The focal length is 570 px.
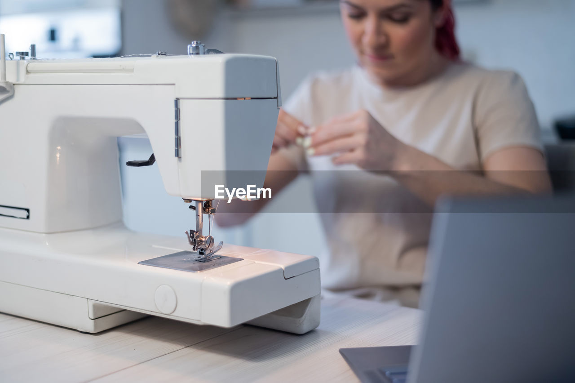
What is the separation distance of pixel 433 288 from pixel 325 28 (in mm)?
2587

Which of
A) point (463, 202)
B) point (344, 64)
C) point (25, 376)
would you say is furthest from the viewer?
point (344, 64)

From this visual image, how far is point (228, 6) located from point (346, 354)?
2650mm

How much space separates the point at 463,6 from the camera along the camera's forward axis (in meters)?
2.51

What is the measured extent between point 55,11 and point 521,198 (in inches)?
96.3

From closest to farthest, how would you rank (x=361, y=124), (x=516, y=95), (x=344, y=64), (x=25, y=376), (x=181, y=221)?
(x=25, y=376)
(x=361, y=124)
(x=516, y=95)
(x=181, y=221)
(x=344, y=64)

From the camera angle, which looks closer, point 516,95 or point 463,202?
point 463,202

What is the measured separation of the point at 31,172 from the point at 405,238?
0.87m

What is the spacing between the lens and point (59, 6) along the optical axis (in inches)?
95.6

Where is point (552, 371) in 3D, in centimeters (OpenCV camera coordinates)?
(23, 15, 48)

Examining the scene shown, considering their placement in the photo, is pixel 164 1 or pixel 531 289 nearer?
pixel 531 289

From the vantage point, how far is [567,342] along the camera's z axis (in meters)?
0.47

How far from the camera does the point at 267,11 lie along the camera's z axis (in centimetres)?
294

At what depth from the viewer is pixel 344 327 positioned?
82cm

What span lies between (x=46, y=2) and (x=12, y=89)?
5.91 feet

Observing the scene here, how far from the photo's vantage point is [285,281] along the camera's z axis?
74cm

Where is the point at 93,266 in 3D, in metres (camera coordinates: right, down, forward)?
(-0.26, 0.10, 0.77)

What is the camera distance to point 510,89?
1379 millimetres

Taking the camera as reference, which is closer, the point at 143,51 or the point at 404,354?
the point at 404,354

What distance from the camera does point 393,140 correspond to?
3.85ft

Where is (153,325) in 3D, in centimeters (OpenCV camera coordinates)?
(-19, 19, 81)

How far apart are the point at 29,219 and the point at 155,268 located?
0.89 feet

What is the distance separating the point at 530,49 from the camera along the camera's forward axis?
244cm
